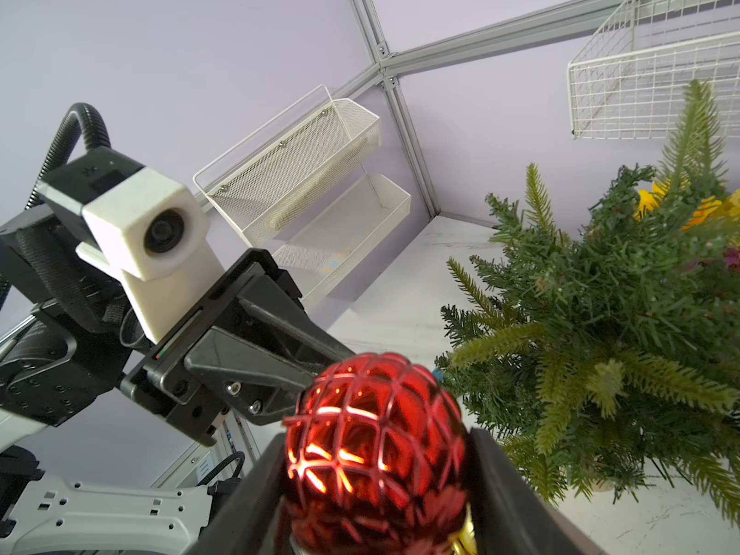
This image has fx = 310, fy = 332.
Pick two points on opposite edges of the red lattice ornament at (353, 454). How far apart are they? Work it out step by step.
Real span ≈ 4.3 cm
Edge pixels: (286, 454), (465, 454)
Apparent span = 465 − 286 = 179 px
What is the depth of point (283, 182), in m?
0.63
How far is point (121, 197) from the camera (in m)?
0.12
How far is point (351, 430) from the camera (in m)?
0.07
